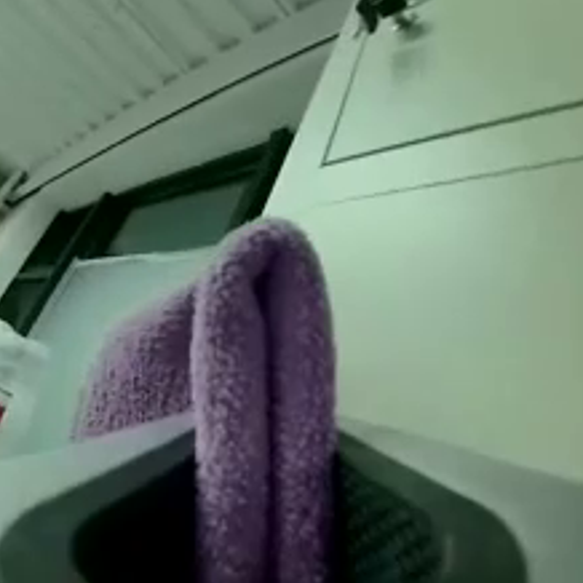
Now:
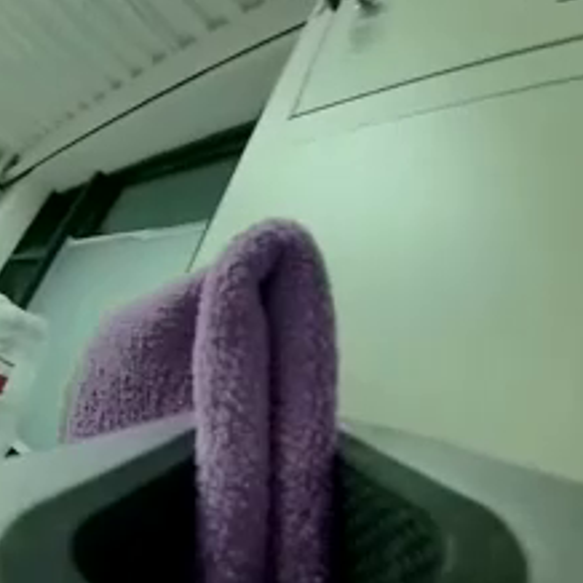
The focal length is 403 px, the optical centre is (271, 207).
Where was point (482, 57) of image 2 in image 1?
[568, 96]
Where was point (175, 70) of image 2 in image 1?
[185, 91]
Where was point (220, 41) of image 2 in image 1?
[232, 62]
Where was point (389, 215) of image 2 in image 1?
[468, 319]
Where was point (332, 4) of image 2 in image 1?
[369, 24]
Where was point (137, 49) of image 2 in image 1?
[148, 69]
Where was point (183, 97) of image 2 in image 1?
[193, 118]
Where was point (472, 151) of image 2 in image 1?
[576, 230]
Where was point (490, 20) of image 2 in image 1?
[568, 47]
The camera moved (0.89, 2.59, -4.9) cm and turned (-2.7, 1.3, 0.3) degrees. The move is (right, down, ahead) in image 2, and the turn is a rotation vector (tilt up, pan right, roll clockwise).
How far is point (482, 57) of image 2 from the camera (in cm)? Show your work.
Match in image 1: (568, 96)
Lens distortion: too large to triangulate
Depth ≈ 19.6 cm
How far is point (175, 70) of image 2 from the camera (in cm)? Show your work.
Match in image 1: (185, 91)
Lens distortion: too large to triangulate
Depth ≈ 216.4 cm
